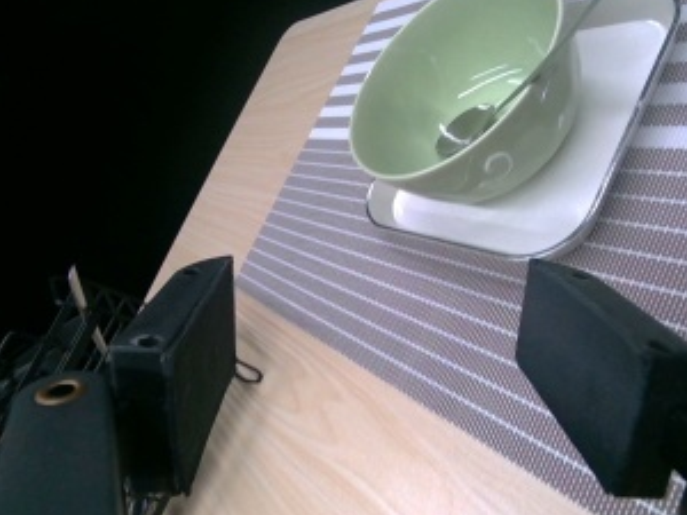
[request] Determine the distance from the bowl at (468, 88) to the point at (527, 431).
[reply] 7.6 inches
[request] Which has more distance from the camera: the bowl at (468, 88) or the point at (484, 147)?
[reply] The bowl at (468, 88)
[request] the point at (486, 474) further than 10 inches from cam
[reply] No
[request] camera to the point at (527, 431) distance pls
[reply] 8.4 inches
